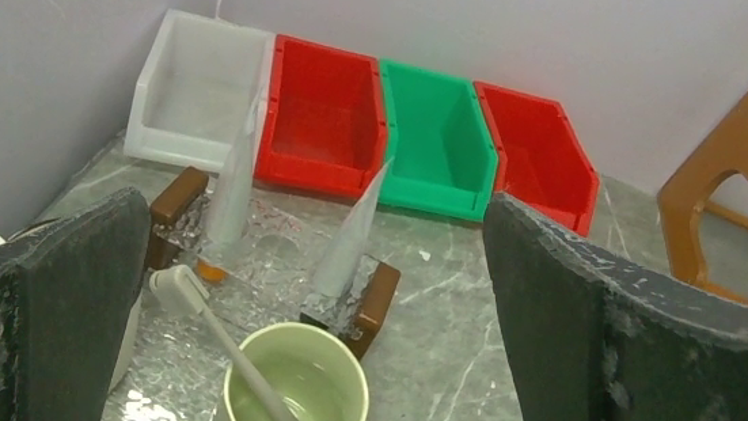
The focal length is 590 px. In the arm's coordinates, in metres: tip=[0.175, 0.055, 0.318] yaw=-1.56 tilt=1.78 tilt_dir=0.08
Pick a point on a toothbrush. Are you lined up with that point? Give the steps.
Toothbrush: at (234, 346)
Where the gripper would land if it went straight down: below the picture
Error right in the picture ≈ 0.009 m
Error up in the picture ≈ 0.083 m
Picture right, in the arm's axes = (cos(yaw), sin(yaw)) = (cos(-1.56), sin(-1.56)) = (0.011, -1.000)
Picture up, in the arm's axes = (-sin(yaw), cos(yaw)) = (1.000, 0.011)
Move = error right × picture right + error up × picture up = 0.009 × (0.011, -1.000) + 0.083 × (1.000, 0.011) = (0.083, -0.008) m
Goal = tip + move = (0.175, 0.055) + (0.083, -0.008) = (0.258, 0.047) m
Distance to move = √(0.083² + (-0.008)²) = 0.083 m
Lined up (within 0.02 m)? 0.083 ≥ 0.02, so no
